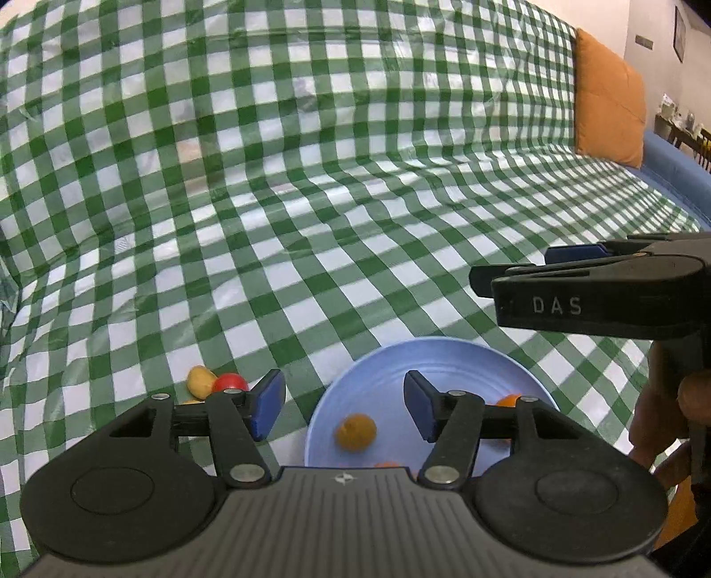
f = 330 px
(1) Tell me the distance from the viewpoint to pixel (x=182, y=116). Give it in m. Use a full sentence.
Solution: From where the picture was taken, pixel (x=182, y=116) is about 0.359 m away.
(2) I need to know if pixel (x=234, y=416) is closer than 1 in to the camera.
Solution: no
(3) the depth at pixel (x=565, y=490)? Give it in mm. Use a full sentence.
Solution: Pixel (x=565, y=490) appears at a camera distance of 46 mm.
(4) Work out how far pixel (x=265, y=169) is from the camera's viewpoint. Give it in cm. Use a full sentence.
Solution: From the viewpoint of this photo, pixel (x=265, y=169) is 46.5 cm away.
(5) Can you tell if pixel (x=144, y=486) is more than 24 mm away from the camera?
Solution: yes
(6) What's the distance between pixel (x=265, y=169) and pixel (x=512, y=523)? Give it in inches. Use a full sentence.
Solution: A straight line from pixel (x=265, y=169) to pixel (x=512, y=523) would be 19.9 in long.
